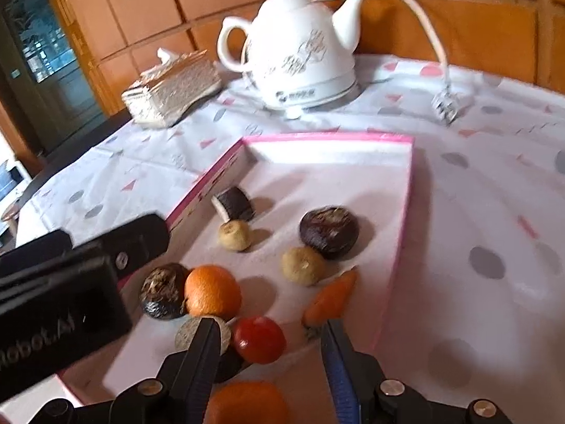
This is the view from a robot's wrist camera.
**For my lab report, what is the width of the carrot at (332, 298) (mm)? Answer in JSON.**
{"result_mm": 19}

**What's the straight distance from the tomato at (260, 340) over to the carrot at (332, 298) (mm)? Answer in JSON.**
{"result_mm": 48}

